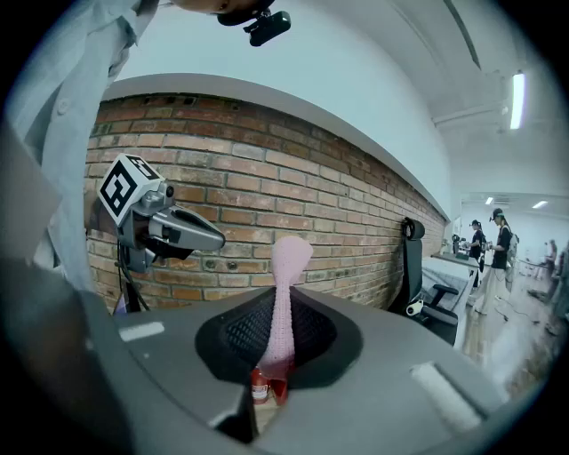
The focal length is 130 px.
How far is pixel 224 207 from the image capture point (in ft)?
1.412

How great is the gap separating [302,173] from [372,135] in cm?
37.2

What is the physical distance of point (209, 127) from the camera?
1.246 ft

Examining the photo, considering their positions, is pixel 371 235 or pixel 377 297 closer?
pixel 371 235

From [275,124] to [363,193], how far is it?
557mm

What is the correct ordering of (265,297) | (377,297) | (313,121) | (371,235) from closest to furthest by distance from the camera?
(265,297) < (313,121) < (371,235) < (377,297)

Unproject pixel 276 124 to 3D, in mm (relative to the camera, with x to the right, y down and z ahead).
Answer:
(-35, -392, 463)

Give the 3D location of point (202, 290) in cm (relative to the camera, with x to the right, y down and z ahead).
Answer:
(-30.3, 24.5, 41.7)

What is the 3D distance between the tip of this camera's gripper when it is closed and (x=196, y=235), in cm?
13.6

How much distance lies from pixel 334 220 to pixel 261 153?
1.404 ft

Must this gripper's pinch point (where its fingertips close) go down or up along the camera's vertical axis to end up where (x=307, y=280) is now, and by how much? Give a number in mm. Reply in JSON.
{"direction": "down", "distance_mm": 206}

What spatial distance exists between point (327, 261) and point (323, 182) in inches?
14.44

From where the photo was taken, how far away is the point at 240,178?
440 mm

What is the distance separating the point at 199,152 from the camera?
0.381 meters

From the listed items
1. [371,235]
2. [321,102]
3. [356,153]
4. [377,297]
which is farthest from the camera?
[377,297]

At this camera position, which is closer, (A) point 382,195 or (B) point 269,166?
(B) point 269,166

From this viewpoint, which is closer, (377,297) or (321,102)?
(321,102)

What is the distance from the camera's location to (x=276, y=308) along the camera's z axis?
0.300ft

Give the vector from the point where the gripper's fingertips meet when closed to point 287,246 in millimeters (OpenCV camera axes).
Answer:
(10, -29, 28)

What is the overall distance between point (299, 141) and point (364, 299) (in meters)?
1.029

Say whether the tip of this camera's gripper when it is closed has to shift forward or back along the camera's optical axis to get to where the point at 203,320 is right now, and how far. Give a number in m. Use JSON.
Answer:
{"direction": "back", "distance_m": 0.059}

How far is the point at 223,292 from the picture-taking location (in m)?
0.447

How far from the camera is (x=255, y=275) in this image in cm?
48.8

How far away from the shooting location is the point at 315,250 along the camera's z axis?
57.8 centimetres

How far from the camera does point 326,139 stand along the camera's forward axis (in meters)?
0.552

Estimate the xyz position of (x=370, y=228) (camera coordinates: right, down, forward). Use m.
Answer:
(0.502, 0.032, 0.713)

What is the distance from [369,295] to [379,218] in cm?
54.6
